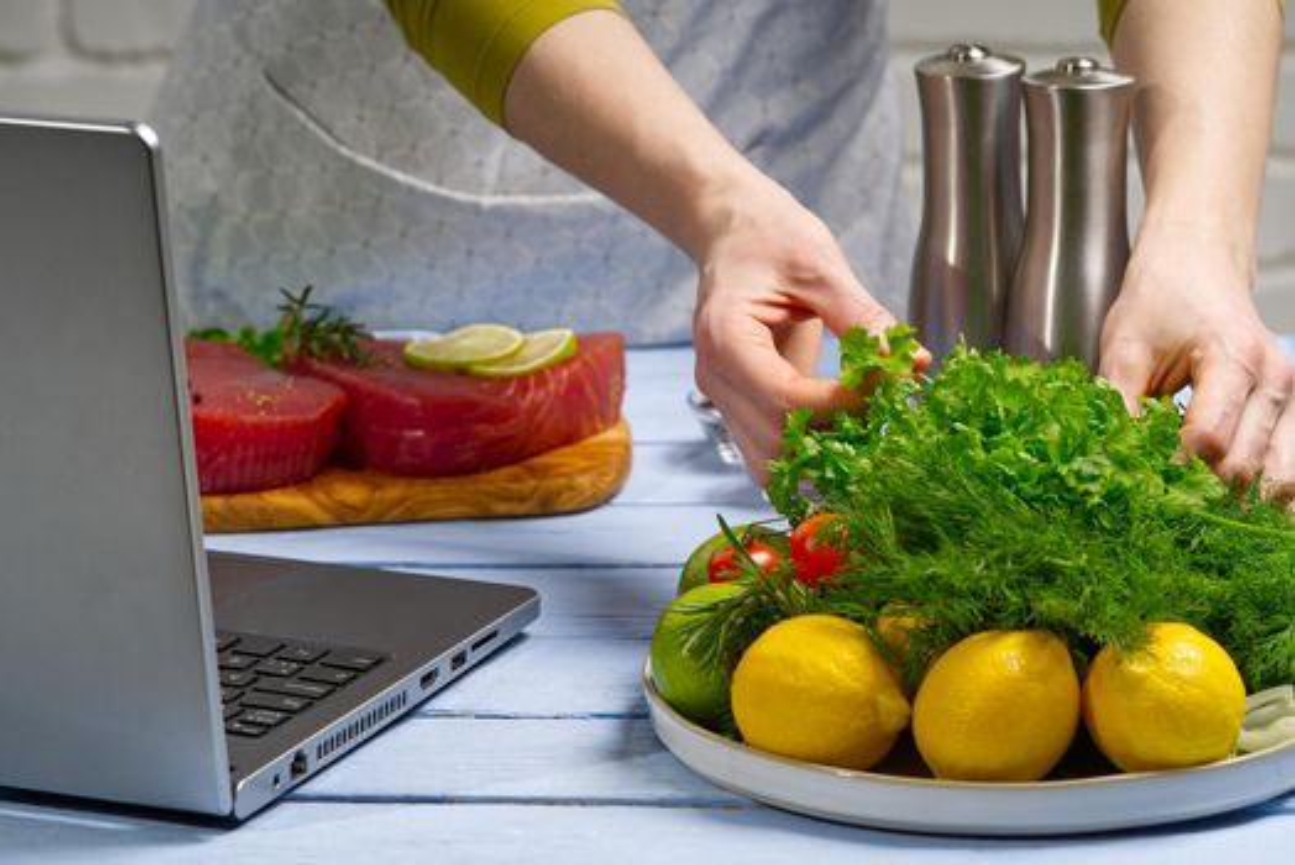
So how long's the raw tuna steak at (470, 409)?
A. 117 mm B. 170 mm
B
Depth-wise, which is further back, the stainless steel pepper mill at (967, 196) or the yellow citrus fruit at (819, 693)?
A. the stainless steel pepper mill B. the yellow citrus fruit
A
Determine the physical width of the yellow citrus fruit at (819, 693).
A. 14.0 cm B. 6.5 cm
B
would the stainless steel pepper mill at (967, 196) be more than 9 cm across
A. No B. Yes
A
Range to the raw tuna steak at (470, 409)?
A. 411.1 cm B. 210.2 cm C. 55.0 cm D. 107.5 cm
B
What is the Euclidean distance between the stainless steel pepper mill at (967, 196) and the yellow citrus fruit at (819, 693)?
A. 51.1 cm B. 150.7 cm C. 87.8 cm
A
